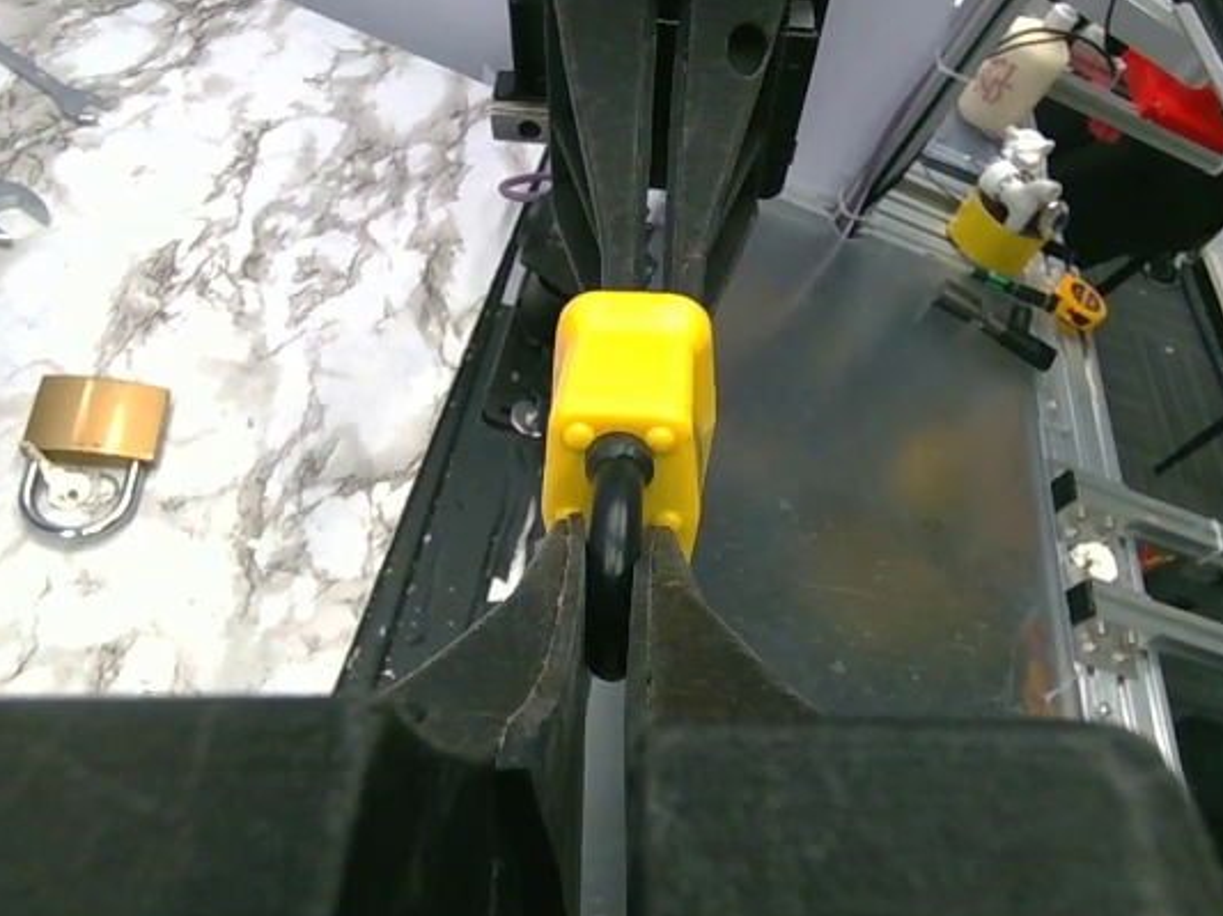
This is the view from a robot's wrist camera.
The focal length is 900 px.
Roughly how long would you say the brass padlock is?
=> It measures roughly 3.6 inches.
Could you estimate how far the brass padlock is from the camera?
=> Around 19.8 inches.
